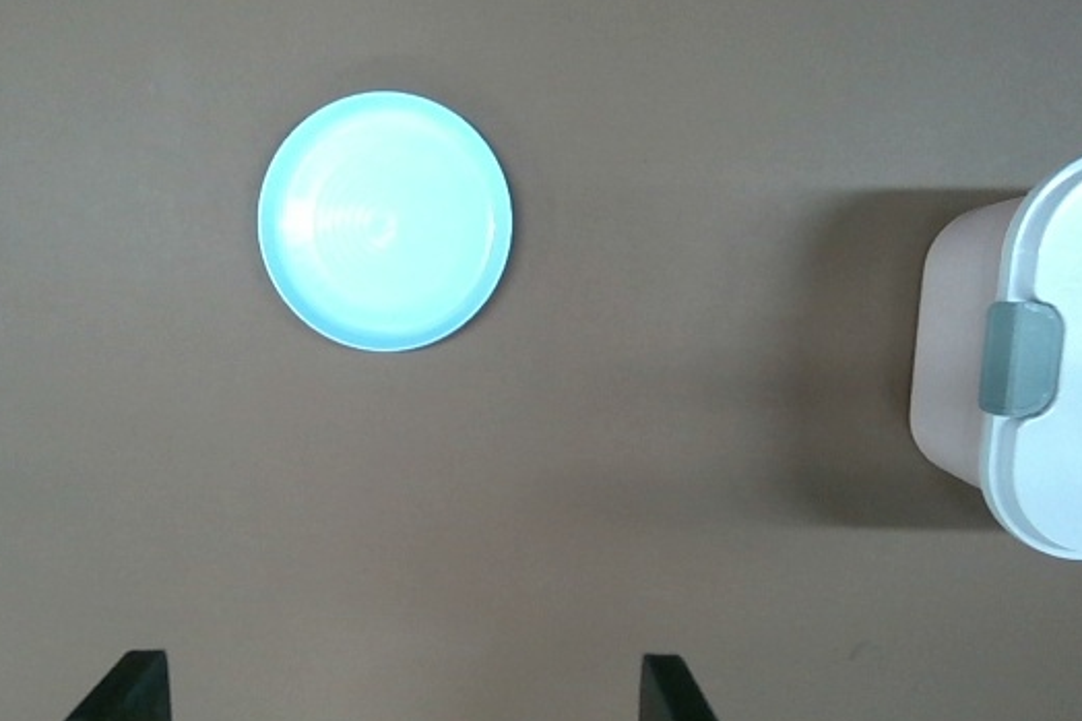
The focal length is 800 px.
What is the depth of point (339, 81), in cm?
58.2
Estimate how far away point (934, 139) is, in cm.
58.0
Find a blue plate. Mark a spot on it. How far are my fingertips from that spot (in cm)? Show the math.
Where the fingertips would meet: pixel (404, 697), depth: about 16.4 cm
Blue plate: pixel (387, 209), depth: about 58.8 cm
Ahead = object depth - fingertip depth = 58.8 - 16.4 = 42.4 cm
Right of the fingertips: about -3.9 cm
Down from the fingertips: about -19.8 cm
Total distance = sqrt(ahead^2 + right^2 + down^2) = sqrt(42.4^2 + (-3.9)^2 + (-19.8)^2) = 47.0 cm
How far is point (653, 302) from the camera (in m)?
0.601
